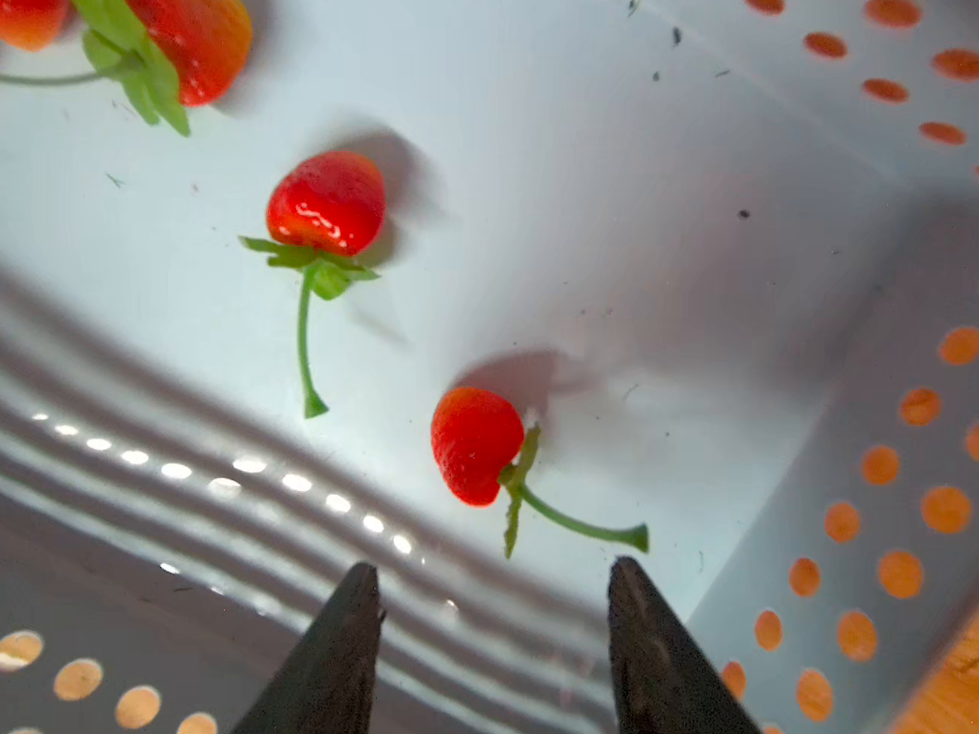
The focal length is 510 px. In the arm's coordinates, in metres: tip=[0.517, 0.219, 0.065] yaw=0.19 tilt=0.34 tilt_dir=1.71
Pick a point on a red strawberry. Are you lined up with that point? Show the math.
Red strawberry: at (18, 6)
Going straight down, the gripper lands at: (498, 505)
Gap right in the image ≈ -0.099 m
Gap up in the image ≈ 0.104 m
Image right, in the arm's axes = (cos(yaw), sin(yaw)) = (cos(0.19), sin(0.19)) = (0.982, 0.189)
Image up, in the arm's axes = (-sin(yaw), cos(yaw)) = (-0.189, 0.982)
Move = gap right × image right + gap up × image up = -0.099 × (0.982, 0.189) + 0.104 × (-0.189, 0.982) = (-0.117, 0.083) m
New position = tip + move = (0.517, 0.219) + (-0.117, 0.083) = (0.400, 0.302) m
Length of the move = √((-0.117)² + 0.083²) = 0.143 m
Lined up (within 0.02 m)? 0.143 ≥ 0.02, so no
